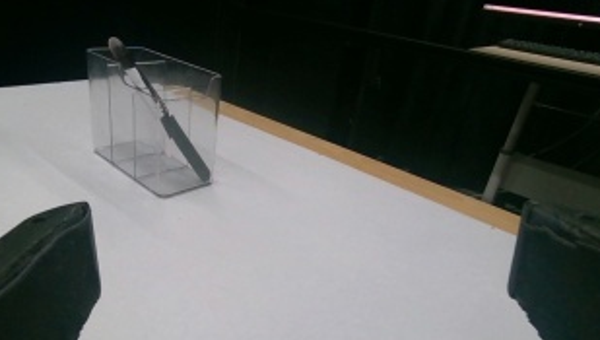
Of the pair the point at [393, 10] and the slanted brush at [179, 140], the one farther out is the point at [393, 10].
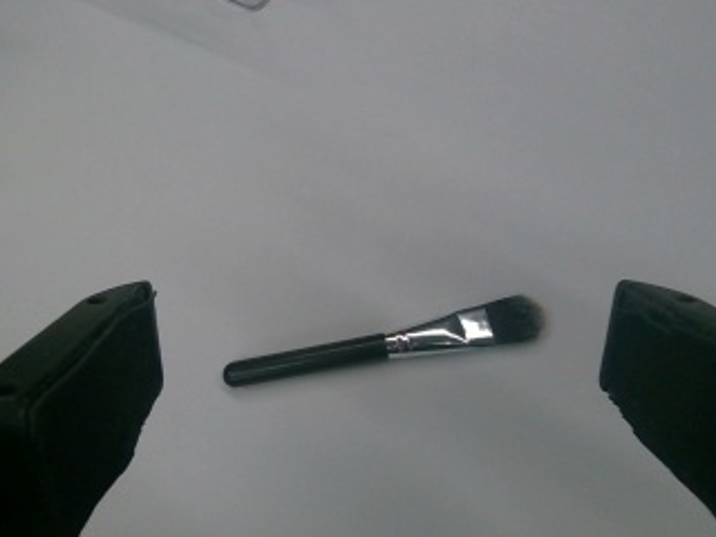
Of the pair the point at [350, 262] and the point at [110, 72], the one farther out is the point at [110, 72].
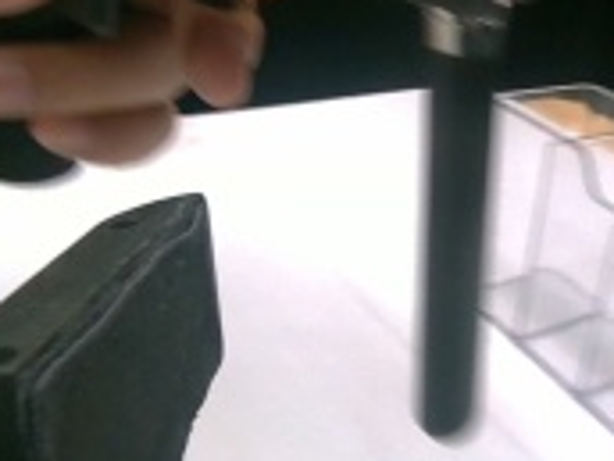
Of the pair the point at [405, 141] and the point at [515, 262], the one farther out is the point at [405, 141].
